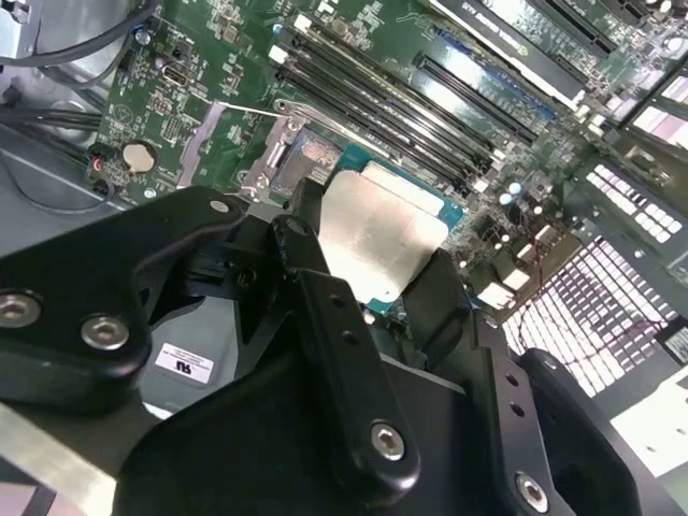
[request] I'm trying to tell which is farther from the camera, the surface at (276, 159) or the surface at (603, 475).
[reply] The surface at (276, 159).
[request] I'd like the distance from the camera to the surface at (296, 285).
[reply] 88 mm.
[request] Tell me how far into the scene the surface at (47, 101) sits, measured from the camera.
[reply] 286 mm.
